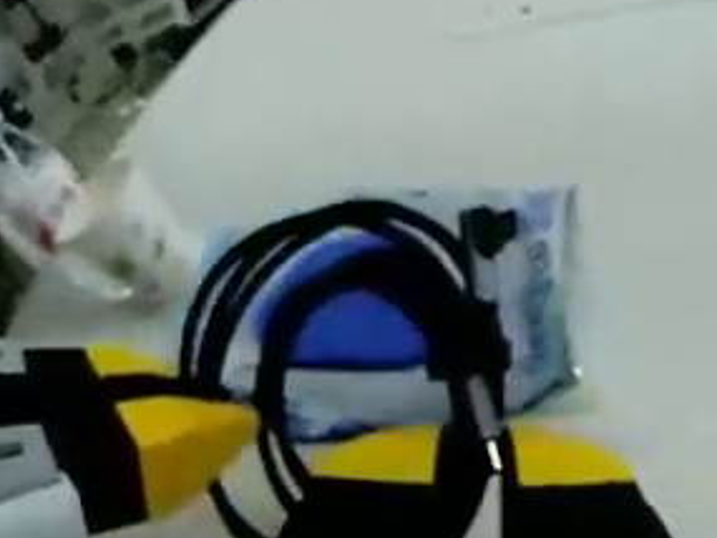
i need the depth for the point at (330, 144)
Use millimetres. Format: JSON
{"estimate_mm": 367}
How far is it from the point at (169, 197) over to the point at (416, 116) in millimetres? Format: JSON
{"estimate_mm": 234}
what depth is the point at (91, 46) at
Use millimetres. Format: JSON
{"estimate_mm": 3641}
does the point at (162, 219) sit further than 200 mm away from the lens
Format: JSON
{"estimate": true}
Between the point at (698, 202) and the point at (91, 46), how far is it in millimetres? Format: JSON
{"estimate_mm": 4488}
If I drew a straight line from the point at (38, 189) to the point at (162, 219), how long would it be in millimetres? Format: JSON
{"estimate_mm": 95}
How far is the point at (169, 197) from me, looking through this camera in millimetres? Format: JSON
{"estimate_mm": 446}
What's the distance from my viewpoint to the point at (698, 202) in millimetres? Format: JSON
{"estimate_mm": 200}
